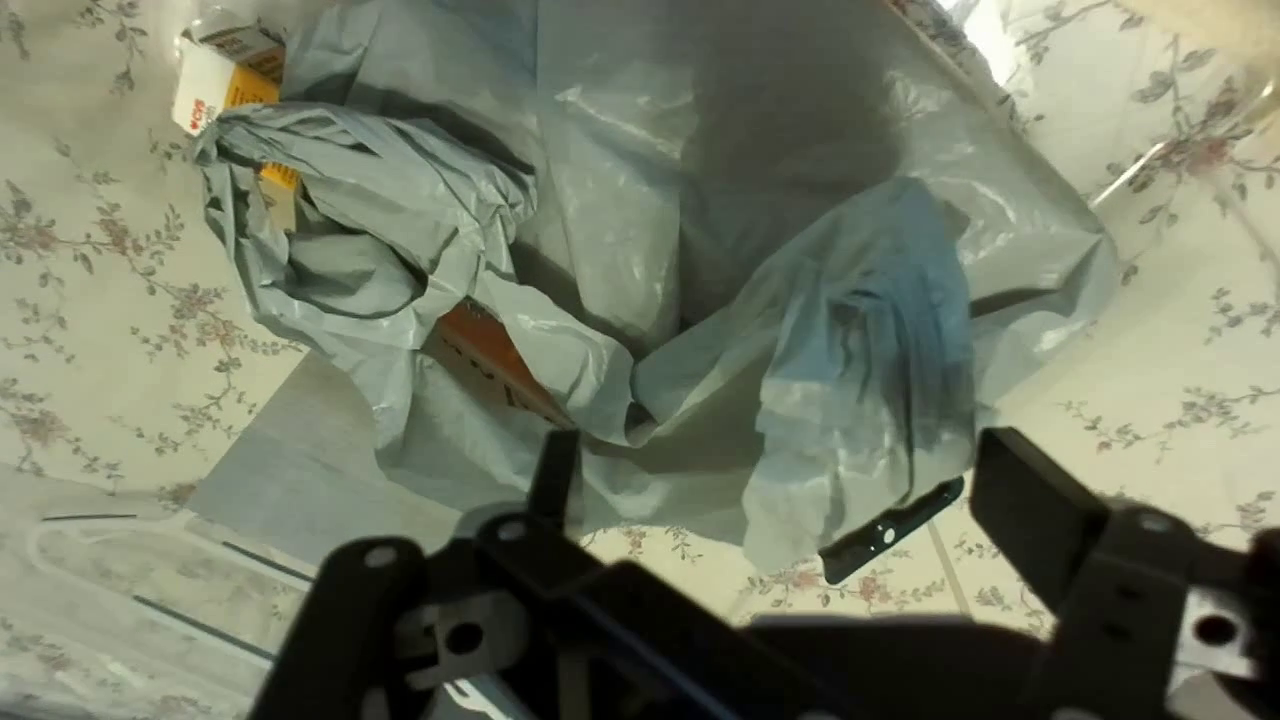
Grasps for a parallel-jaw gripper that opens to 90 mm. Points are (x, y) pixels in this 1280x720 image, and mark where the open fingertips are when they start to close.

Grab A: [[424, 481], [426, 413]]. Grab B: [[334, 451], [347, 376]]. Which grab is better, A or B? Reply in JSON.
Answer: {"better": "A", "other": "misses"}

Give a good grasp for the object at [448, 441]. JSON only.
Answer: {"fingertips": [[361, 447], [554, 478]]}

